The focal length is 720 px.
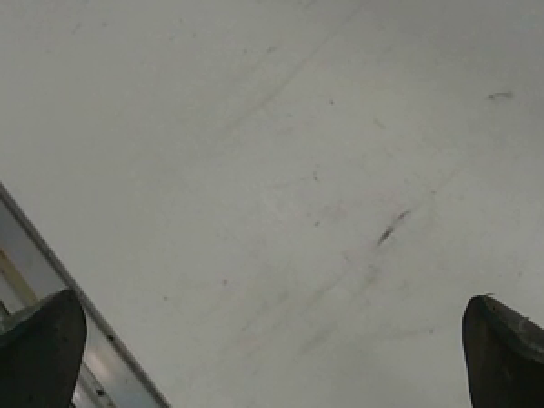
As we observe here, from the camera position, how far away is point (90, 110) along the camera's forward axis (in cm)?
52.5

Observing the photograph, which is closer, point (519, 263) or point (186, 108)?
point (519, 263)

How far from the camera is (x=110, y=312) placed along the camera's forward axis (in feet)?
1.442

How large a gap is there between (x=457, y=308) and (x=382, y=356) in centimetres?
4.9

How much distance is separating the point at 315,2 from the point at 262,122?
10.7 centimetres

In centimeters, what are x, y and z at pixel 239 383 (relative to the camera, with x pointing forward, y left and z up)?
(39.8, 1.8, -10.1)

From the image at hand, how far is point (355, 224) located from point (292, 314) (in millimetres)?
66

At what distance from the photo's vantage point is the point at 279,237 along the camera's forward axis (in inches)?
17.18

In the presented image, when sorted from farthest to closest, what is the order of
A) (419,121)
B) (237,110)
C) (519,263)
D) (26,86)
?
(26,86) → (237,110) → (419,121) → (519,263)

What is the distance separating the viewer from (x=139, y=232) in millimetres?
463

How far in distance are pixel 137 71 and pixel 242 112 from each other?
0.313ft

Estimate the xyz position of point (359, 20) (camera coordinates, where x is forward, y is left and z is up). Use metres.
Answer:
(0.503, -0.062, 0.128)

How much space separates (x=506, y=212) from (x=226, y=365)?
0.183 metres

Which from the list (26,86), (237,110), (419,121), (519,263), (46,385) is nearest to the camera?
(46,385)

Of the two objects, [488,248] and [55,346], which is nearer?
[55,346]

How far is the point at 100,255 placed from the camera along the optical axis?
1.514 feet

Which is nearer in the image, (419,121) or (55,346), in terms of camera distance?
(55,346)

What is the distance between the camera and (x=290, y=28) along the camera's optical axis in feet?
1.688

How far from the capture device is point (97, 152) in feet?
1.653

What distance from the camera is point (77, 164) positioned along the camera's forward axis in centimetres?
50.3

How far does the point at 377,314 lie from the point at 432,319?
0.030 m

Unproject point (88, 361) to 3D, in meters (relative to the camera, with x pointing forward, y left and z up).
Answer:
(0.433, 0.111, -0.096)

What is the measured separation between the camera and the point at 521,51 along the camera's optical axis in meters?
0.457
